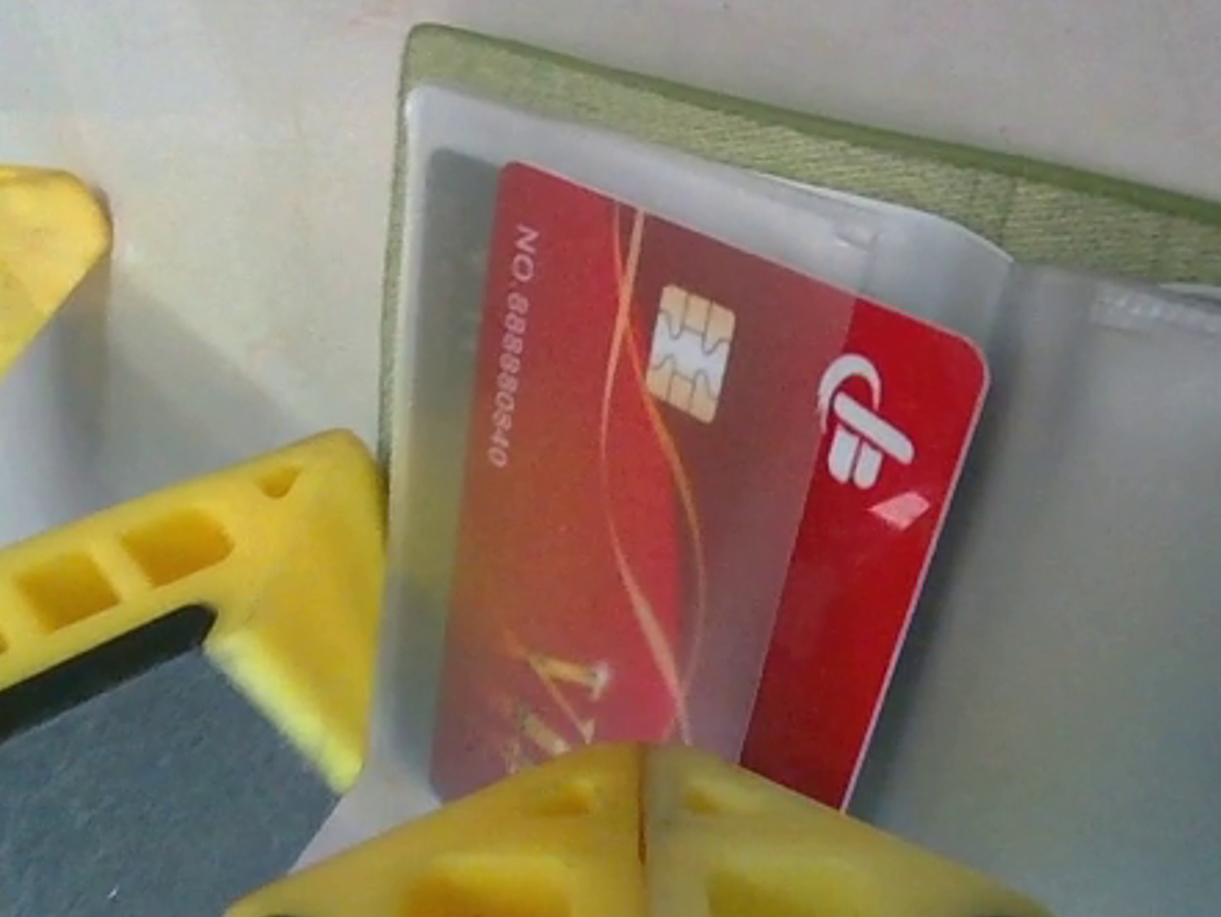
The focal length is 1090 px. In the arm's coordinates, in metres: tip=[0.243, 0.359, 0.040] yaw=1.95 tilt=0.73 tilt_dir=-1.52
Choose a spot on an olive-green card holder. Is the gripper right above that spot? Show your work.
Olive-green card holder: at (907, 175)
Going straight down, the gripper lands at: (775, 703)
Gap right in the image ≈ 0.009 m
Gap up in the image ≈ 0.052 m
Image right, in the arm's axes = (cos(yaw), sin(yaw)) = (cos(1.95), sin(1.95)) = (-0.370, 0.929)
Image up, in the arm's axes = (-sin(yaw), cos(yaw)) = (-0.929, -0.370)
Move = gap right · image right + gap up · image up = 0.009 · (-0.370, 0.929) + 0.052 · (-0.929, -0.370) = (-0.052, -0.011) m
New position = tip + move = (0.243, 0.359) + (-0.052, -0.011) = (0.191, 0.348) m
Distance to move = √((-0.052)² + (-0.011)²) = 0.053 m
Lined up (within 0.02 m)? 0.053 ≥ 0.02, so no
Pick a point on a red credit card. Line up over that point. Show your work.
Red credit card: at (631, 520)
Going straight down, the gripper lands at: (775, 703)
Gap right in the image ≈ -0.019 m
Gap up in the image ≈ 0.015 m
Image right, in the arm's axes = (cos(yaw), sin(yaw)) = (cos(1.95), sin(1.95)) = (-0.370, 0.929)
Image up, in the arm's axes = (-sin(yaw), cos(yaw)) = (-0.929, -0.370)
Move = gap right · image right + gap up · image up = -0.019 · (-0.370, 0.929) + 0.015 · (-0.929, -0.370) = (-0.007, -0.023) m
New position = tip + move = (0.243, 0.359) + (-0.007, -0.023) = (0.236, 0.336) m
Distance to move = √((-0.007)² + (-0.023)²) = 0.024 m
Already lined up (within 0.02 m)? 0.024 ≥ 0.02, so no
